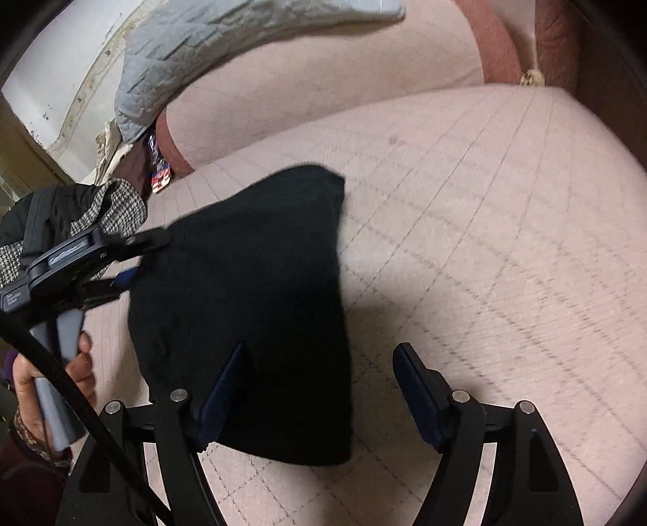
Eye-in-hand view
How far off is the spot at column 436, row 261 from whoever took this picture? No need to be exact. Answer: 18 centimetres
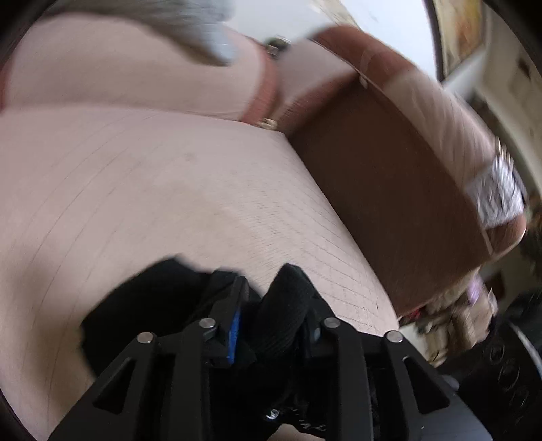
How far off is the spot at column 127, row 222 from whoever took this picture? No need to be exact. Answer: 20 centimetres
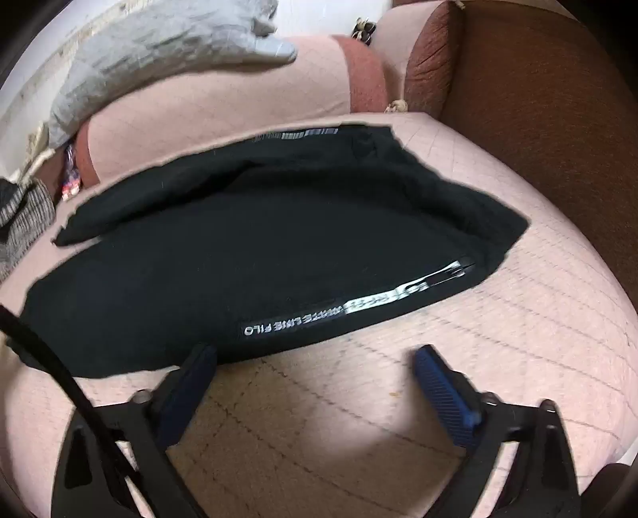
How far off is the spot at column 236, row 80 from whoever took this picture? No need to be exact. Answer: 37 centimetres
